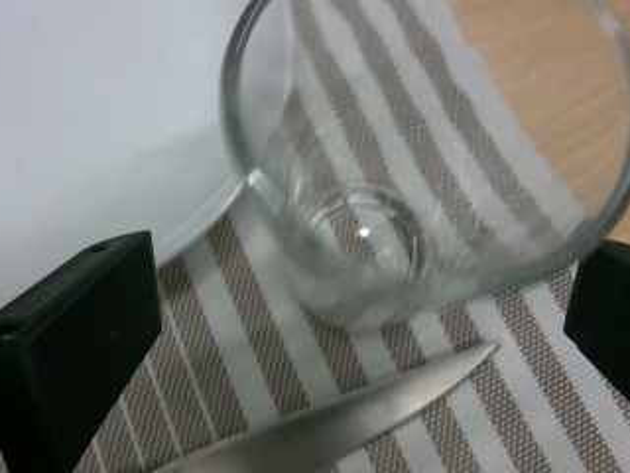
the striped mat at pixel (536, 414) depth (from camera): 15.3 cm
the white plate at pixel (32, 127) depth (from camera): 17.7 cm
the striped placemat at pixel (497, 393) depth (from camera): 15.5 cm
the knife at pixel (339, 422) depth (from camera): 14.7 cm
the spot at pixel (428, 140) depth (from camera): 18.1 cm
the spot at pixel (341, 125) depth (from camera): 18.1 cm
